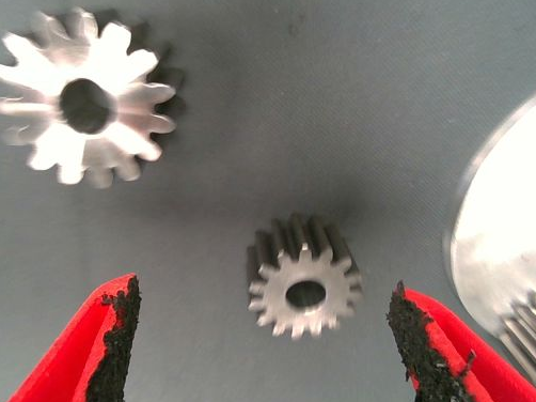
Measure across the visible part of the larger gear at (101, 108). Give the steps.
Actual size: about 4.2 cm
Edge pixels: (15, 65), (152, 134)
Apparent size = sqrt((152 - 15)^2 + (134 - 65)^2) = 153 px
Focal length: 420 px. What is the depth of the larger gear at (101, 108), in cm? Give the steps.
Distance = focal length * actual size / apparent size = 420 * 4.2 / 153 = 11.5 cm
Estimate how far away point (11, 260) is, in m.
0.178
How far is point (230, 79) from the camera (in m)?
0.144
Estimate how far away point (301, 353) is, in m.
0.205
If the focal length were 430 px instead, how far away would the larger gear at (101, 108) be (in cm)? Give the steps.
Distance = focal length * actual size / apparent size = 430 * 4.2 / 153 = 11.8 cm
